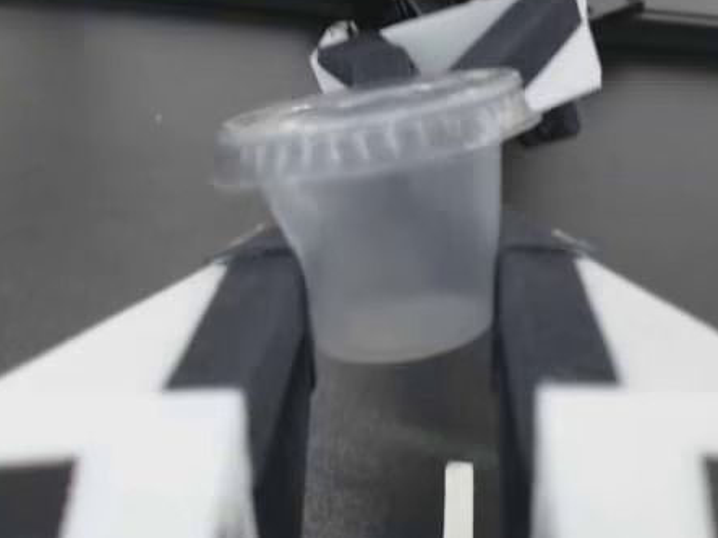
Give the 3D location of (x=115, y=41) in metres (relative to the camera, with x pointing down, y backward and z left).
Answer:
(-0.119, -0.540, 0.127)

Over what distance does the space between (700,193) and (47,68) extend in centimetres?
31.8

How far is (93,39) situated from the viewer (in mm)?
541

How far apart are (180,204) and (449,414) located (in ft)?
0.499

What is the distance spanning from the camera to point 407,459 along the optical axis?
1.083 ft

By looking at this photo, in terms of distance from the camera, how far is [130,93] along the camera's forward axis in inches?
19.66

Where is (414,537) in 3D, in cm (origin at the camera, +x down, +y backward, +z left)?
(8.0, -30.7, -1.6)

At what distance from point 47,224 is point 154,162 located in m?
0.060

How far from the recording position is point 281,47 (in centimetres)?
55.1

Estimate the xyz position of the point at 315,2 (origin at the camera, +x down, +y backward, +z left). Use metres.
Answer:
(-0.150, -0.579, 0.025)

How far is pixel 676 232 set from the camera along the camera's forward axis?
1.424ft

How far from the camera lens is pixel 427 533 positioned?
0.308 meters

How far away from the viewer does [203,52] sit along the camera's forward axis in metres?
0.538

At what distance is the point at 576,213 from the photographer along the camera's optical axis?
44.1cm

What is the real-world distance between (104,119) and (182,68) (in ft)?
0.199

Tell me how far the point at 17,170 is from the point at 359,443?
206mm

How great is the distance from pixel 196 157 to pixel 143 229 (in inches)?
2.27

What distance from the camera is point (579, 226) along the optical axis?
43.4 centimetres
